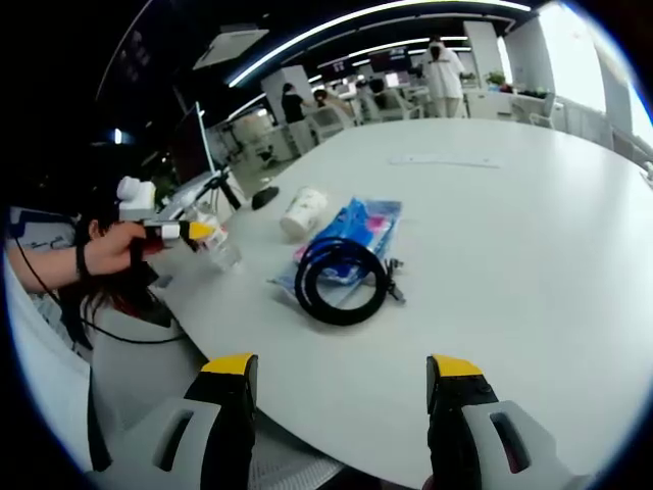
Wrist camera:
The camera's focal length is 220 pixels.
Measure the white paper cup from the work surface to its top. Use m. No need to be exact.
0.06 m
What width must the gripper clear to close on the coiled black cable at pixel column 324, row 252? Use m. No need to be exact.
0.12 m
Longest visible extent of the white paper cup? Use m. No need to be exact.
0.10 m
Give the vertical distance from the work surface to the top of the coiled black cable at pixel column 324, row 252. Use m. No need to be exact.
0.05 m
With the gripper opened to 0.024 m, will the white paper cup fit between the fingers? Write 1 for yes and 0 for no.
0
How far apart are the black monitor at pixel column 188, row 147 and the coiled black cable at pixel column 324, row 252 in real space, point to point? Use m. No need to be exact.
0.64 m
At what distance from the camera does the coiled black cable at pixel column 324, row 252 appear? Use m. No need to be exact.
0.27 m
